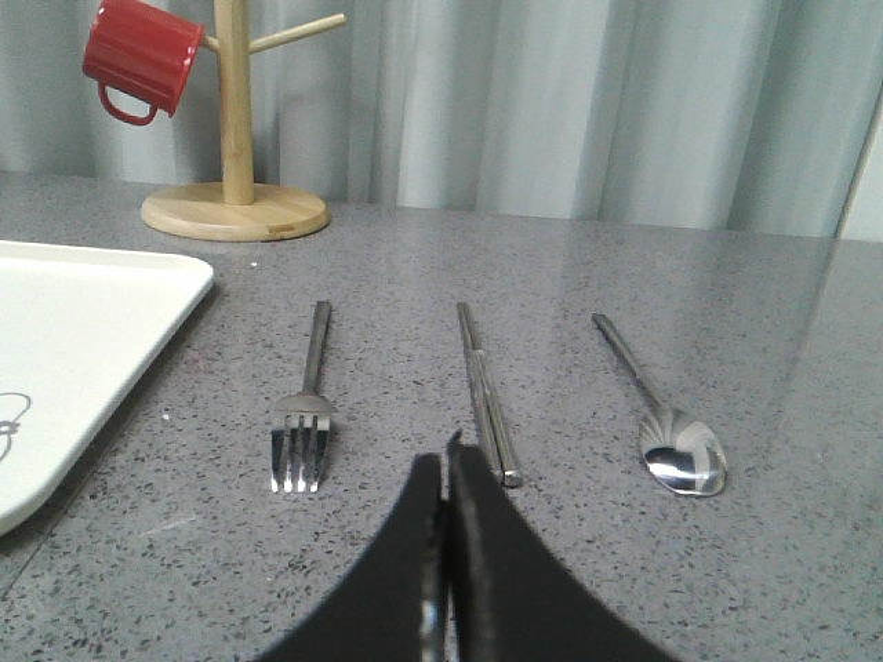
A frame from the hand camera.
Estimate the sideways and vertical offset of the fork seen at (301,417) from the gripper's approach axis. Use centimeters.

6 cm left; 7 cm down

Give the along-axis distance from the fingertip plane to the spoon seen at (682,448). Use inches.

6 in

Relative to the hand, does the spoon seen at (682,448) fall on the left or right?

right

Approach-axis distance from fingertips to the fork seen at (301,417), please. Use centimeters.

15 cm

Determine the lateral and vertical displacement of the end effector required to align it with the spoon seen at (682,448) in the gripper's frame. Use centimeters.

10 cm right; 9 cm down

